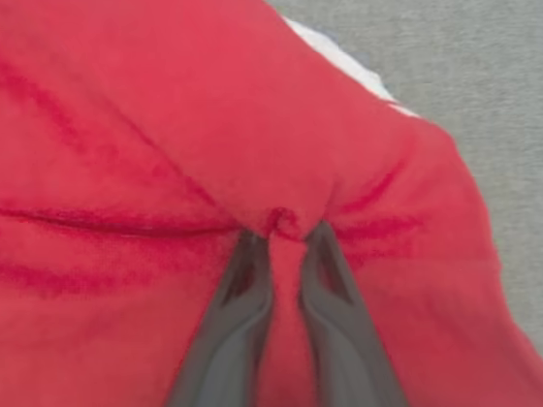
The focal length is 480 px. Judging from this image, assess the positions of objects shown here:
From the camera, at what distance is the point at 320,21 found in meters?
0.202

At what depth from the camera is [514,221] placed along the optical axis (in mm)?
174

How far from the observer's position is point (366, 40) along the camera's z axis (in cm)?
19.9

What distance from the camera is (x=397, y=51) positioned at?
19.7 cm

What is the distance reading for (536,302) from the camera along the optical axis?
166 mm

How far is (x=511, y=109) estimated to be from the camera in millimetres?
188

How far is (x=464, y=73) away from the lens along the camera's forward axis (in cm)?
19.4
